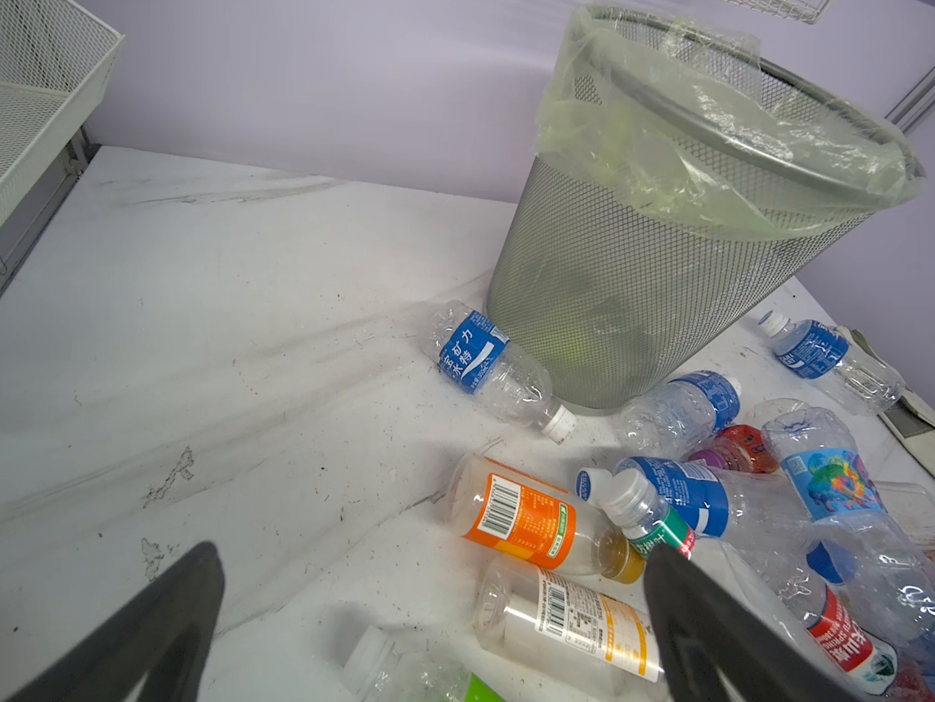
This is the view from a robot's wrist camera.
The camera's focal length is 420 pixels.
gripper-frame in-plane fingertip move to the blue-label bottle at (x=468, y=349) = Right by 3.4 cm, then down by 10.5 cm
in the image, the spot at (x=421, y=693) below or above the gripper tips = Below
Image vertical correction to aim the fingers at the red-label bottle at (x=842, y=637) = Down
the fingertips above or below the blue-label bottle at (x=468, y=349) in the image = Below
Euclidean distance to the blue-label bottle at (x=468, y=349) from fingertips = 30.5 cm
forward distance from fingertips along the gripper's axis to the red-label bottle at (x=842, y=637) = 11.7 cm
